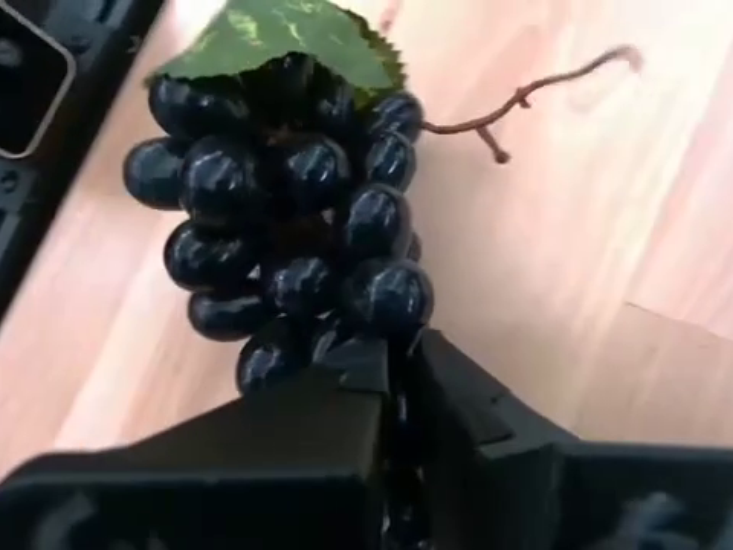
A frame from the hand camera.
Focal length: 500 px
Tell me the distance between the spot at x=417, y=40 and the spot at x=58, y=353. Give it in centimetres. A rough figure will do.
15 cm
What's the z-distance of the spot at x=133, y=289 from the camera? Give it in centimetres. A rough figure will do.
15 cm
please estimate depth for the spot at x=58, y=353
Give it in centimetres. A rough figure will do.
16 cm
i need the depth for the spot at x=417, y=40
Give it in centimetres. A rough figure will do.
14 cm
